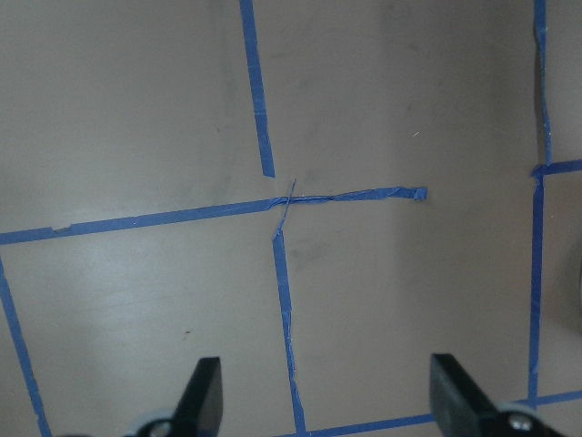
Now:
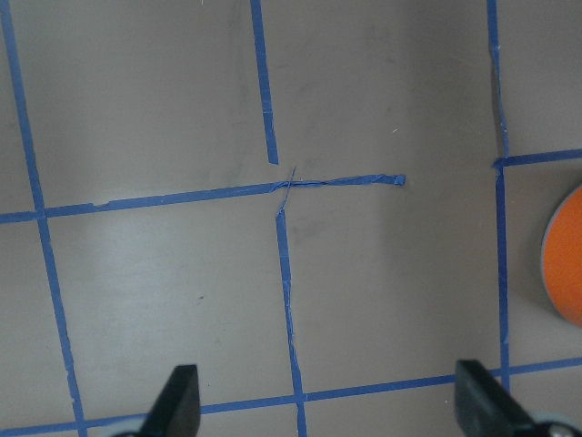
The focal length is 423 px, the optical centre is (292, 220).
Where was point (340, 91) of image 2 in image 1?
[350, 86]
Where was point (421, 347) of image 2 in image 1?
hidden
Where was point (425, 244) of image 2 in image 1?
[448, 266]
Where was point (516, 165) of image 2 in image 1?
[558, 173]
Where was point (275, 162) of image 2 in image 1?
[271, 174]
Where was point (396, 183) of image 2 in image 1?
[417, 197]
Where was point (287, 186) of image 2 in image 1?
[286, 202]
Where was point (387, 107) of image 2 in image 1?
[407, 106]
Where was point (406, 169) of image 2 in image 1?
[428, 180]
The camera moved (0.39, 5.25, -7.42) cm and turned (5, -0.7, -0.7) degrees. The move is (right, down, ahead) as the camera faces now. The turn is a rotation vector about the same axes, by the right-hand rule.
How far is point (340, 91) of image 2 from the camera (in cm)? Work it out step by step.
Match in image 1: (350, 86)
Lens distortion: small
Corrected for the turn = (350, 86) rotated by (-5, 0.7, 0.7) degrees = (355, 126)
Shift in y = 126 − 91 = 35 px
Pixels from centre = 126 − 220 = -94 px
Depth = (focal length × move down − pixels from centre × move ahead) / shift = (423 × 5.25 − (-94) × (-7.42)) / 35 = (2220.75 − 697.48) / 35 = 1523.27 / 35 = 43.5 cm
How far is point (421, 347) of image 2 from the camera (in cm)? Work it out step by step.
Match in image 1: hidden, so can't triangulate
Depth ≈ 47.4 cm
